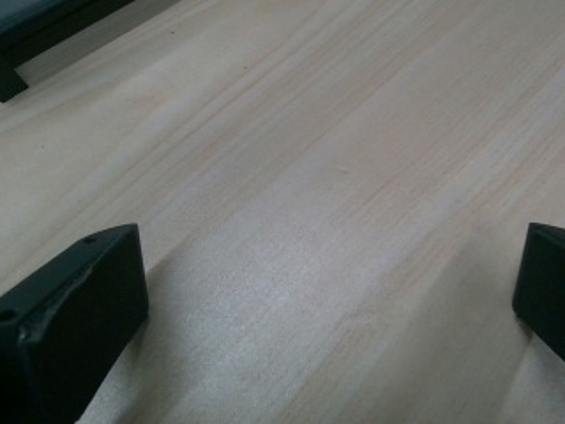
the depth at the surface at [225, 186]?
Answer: ~15.5 cm.
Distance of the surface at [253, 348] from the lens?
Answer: ~12.5 cm.
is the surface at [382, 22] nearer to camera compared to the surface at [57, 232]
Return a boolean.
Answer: False
